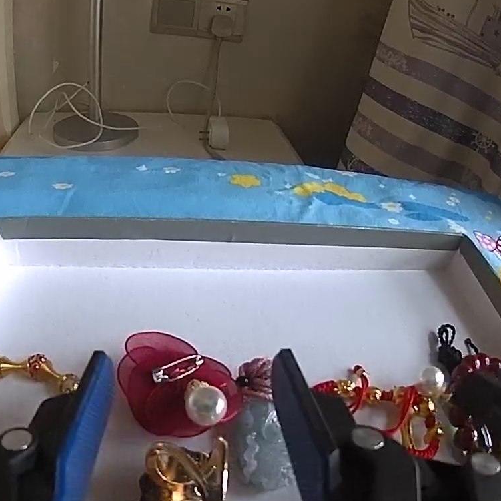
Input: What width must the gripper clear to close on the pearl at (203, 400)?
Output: 1.5 cm
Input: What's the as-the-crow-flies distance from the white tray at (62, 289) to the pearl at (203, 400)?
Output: 10.5 cm
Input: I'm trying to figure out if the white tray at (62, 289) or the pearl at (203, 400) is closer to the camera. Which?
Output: The pearl
